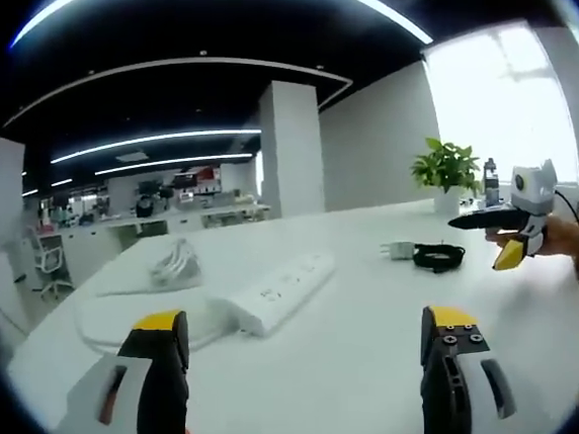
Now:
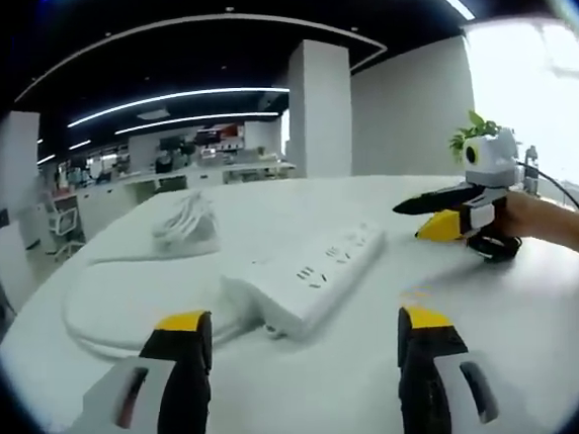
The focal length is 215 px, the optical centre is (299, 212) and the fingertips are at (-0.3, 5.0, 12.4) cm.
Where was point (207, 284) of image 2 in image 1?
[195, 307]
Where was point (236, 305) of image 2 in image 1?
[218, 318]
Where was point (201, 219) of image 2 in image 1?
[188, 260]
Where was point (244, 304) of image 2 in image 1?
[223, 316]
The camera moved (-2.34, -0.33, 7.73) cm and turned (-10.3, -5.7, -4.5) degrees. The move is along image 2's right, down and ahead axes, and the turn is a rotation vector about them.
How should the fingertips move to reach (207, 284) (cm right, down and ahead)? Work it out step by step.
In image 1: (195, 307)
Lens distortion: too large to triangulate
Depth ≈ 19.8 cm
Right of the camera ≈ -9.5 cm
Down from the camera ≈ 7.5 cm
Offset = (right, down, depth) - fingertips = (-9.5, 7.5, 19.8) - (-0.3, 5.0, 12.4) = (-9.2, 2.5, 7.4) cm
Between the fingers? no
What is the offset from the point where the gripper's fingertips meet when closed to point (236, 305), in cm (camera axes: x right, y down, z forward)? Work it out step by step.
In image 1: (218, 318)
Lens distortion: too large to triangulate
Depth ≈ 16.0 cm
Right of the camera ≈ -5.2 cm
Down from the camera ≈ 7.6 cm
Offset = (right, down, depth) - fingertips = (-5.2, 7.6, 16.0) - (-0.3, 5.0, 12.4) = (-4.9, 2.6, 3.6) cm
Between the fingers? no
